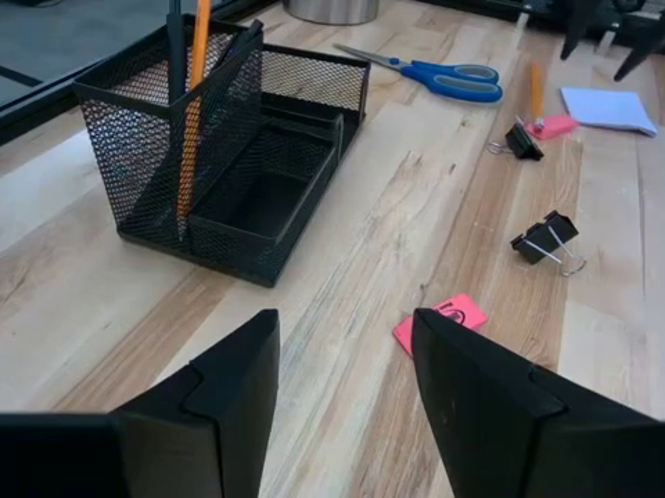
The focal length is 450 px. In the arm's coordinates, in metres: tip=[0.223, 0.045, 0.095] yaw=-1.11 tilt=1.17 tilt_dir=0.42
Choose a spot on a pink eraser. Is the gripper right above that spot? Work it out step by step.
Pink eraser: at (468, 313)
Going straight down, the gripper lands at: (306, 490)
Gap right in the image ≈ 0.087 m
Gap up in the image ≈ 0.091 m
Image right, in the arm's axes = (cos(yaw), sin(yaw)) = (cos(-1.11), sin(-1.11)) = (0.445, -0.896)
Image up, in the arm's axes = (-sin(yaw), cos(yaw)) = (0.896, 0.445)
Move = gap right × image right + gap up × image up = 0.087 × (0.445, -0.896) + 0.091 × (0.896, 0.445) = (0.120, -0.037) m
Target = tip + move = (0.223, 0.045) + (0.120, -0.037) = (0.343, 0.008) m
Distance to move = √(0.120² + (-0.037)²) = 0.126 m
Lined up (within 0.02 m)? 0.126 ≥ 0.02, so no
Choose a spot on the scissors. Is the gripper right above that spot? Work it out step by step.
Scissors: at (463, 82)
Going straight down, the gripper lands at: (306, 490)
Gap right in the image ≈ 0.148 m
Gap up in the image ≈ 0.366 m
Image right, in the arm's axes = (cos(yaw), sin(yaw)) = (cos(-1.11), sin(-1.11)) = (0.445, -0.896)
Image up, in the arm's axes = (-sin(yaw), cos(yaw)) = (0.896, 0.445)
Move = gap right × image right + gap up × image up = 0.148 × (0.445, -0.896) + 0.366 × (0.896, 0.445) = (0.394, 0.030) m
Target = tip + move = (0.223, 0.045) + (0.394, 0.030) = (0.617, 0.075) m
Distance to move = √(0.394² + 0.030²) = 0.395 m
Lined up (within 0.02 m)? 0.395 ≥ 0.02, so no
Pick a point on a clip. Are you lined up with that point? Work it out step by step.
Clip: at (549, 234)
Going straight down, the gripper lands at: (306, 490)
Gap right in the image ≈ 0.144 m
Gap up in the image ≈ 0.139 m
Image right, in the arm's axes = (cos(yaw), sin(yaw)) = (cos(-1.11), sin(-1.11)) = (0.445, -0.896)
Image up, in the arm's axes = (-sin(yaw), cos(yaw)) = (0.896, 0.445)
Move = gap right × image right + gap up × image up = 0.144 × (0.445, -0.896) + 0.139 × (0.896, 0.445) = (0.189, -0.067) m
Target = tip + move = (0.223, 0.045) + (0.189, -0.067) = (0.412, -0.022) m
Distance to move = √(0.189² + (-0.067)²) = 0.201 m
Lined up (within 0.02 m)? 0.201 ≥ 0.02, so no
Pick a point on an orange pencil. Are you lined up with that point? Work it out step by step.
Orange pencil: at (201, 28)
Going straight down, the gripper lands at: (306, 490)
Gap right in the image ≈ -0.072 m
Gap up in the image ≈ 0.210 m
Image right, in the arm's axes = (cos(yaw), sin(yaw)) = (cos(-1.11), sin(-1.11)) = (0.445, -0.896)
Image up, in the arm's axes = (-sin(yaw), cos(yaw)) = (0.896, 0.445)
Move = gap right × image right + gap up × image up = -0.072 × (0.445, -0.896) + 0.210 × (0.896, 0.445) = (0.156, 0.158) m
Target = tip + move = (0.223, 0.045) + (0.156, 0.158) = (0.379, 0.203) m
Distance to move = √(0.156² + 0.158²) = 0.222 m
Lined up (within 0.02 m)? 0.222 ≥ 0.02, so no
